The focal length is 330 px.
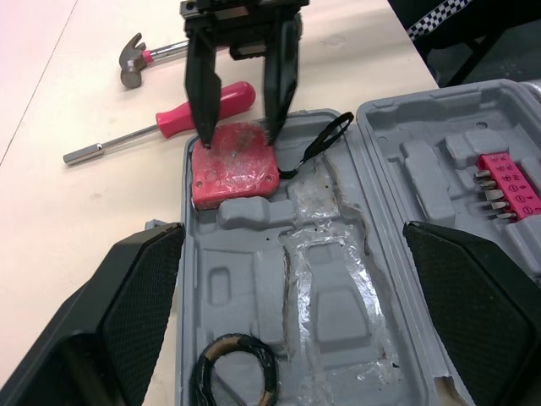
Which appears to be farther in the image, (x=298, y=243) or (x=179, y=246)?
(x=298, y=243)

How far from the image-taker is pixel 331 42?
34.7 cm

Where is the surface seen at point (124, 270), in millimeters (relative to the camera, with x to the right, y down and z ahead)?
(-29, 13, 67)

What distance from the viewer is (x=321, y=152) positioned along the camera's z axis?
244 millimetres

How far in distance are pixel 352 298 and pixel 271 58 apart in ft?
0.472

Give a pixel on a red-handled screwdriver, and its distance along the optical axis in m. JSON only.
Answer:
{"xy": [237, 99], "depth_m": 0.280}

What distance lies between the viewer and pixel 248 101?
0.283m

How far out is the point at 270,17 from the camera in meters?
0.193

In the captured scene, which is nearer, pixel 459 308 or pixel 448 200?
pixel 459 308

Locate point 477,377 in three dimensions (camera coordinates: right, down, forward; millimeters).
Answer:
(44, 37, 69)

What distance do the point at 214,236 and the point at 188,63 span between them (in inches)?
4.31

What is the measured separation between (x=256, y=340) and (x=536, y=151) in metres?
0.214

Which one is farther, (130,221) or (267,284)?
(130,221)

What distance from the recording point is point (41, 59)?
17.05 inches

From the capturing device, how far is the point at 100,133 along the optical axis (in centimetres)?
33.4

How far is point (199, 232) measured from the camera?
226 mm

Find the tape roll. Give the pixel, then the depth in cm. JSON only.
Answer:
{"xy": [200, 372], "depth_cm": 17.0}

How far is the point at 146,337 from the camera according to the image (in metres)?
0.072

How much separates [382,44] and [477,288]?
32.4 centimetres
